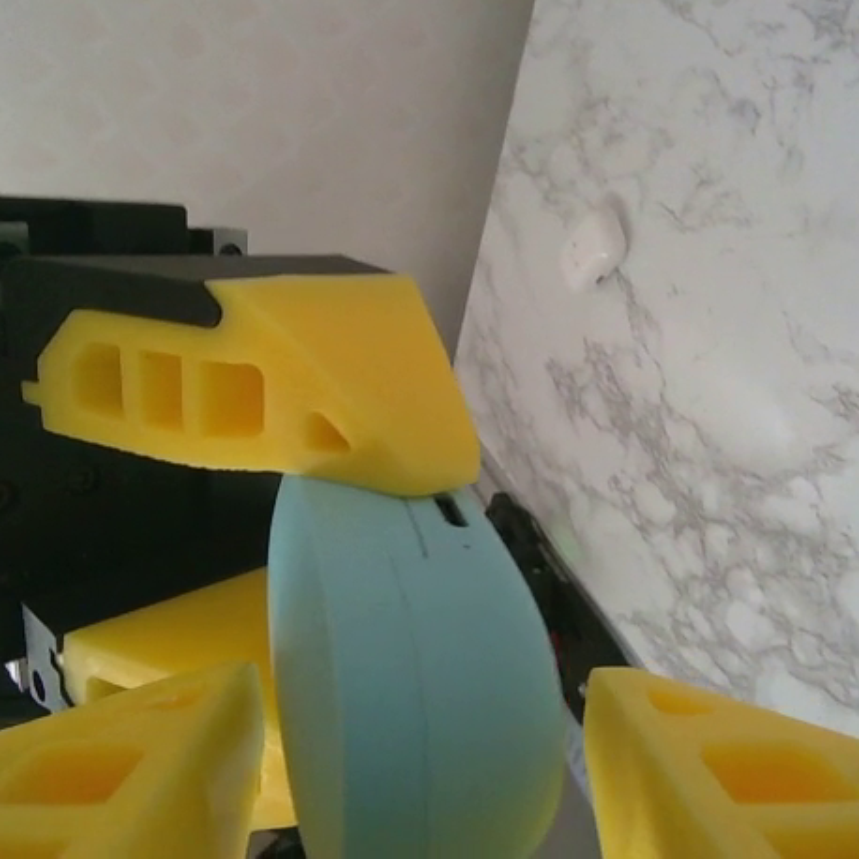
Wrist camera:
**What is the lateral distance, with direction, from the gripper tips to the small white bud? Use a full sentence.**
The arm's lateral step to align the jaws with the small white bud is 109 mm to the right.

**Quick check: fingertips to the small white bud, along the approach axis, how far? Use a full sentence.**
The forward distance from the fingertips along the gripper's pointing direction to the small white bud is 418 mm.

